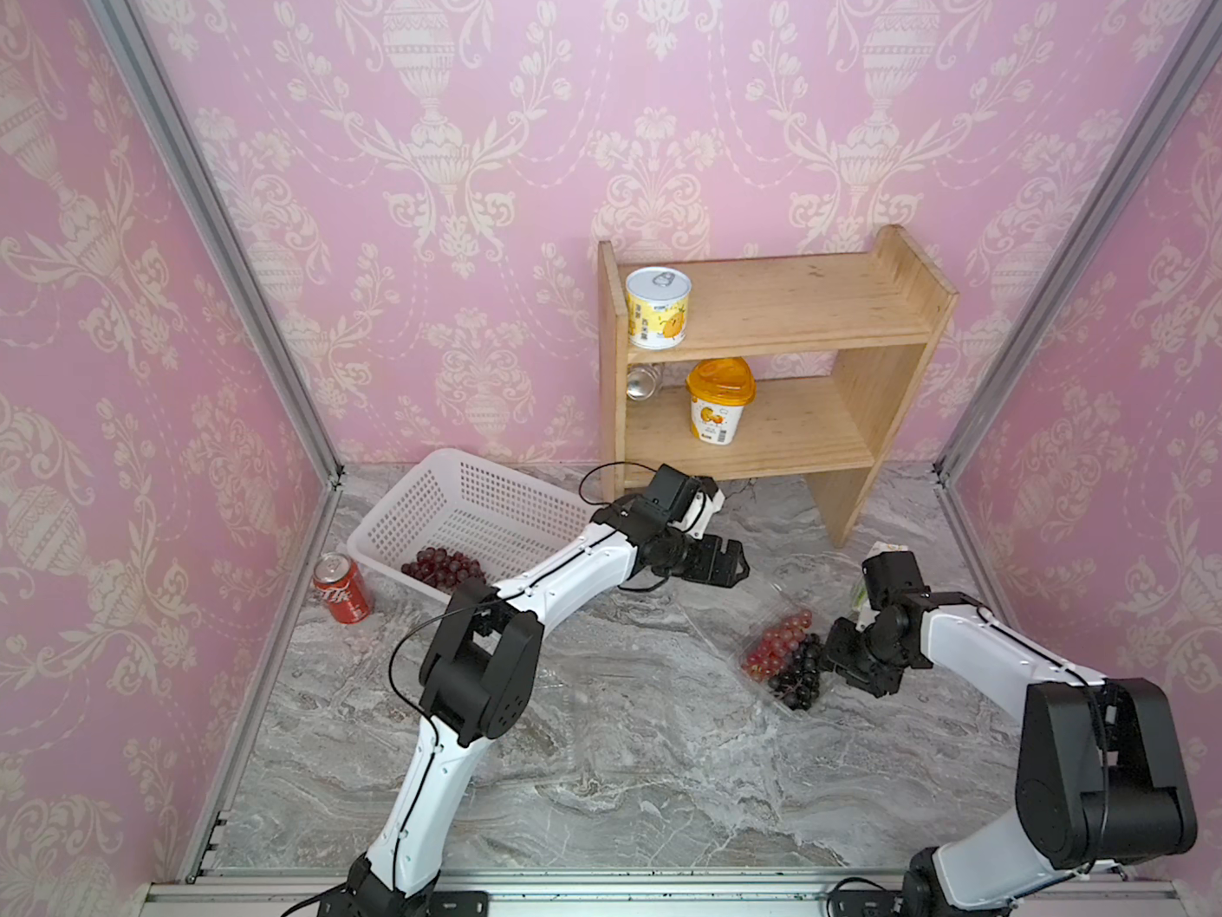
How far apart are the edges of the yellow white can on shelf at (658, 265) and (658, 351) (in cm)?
9.8
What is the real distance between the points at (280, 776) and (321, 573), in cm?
28.1
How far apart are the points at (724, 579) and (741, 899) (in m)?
0.391
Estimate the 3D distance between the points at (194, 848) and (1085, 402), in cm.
138.4
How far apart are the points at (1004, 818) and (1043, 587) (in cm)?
59.7
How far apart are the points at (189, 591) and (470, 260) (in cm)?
60.0
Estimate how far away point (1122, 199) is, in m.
0.838
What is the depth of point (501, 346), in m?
1.060
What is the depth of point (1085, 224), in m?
0.876
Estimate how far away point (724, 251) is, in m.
0.940
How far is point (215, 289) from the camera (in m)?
0.915
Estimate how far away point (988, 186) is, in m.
0.860
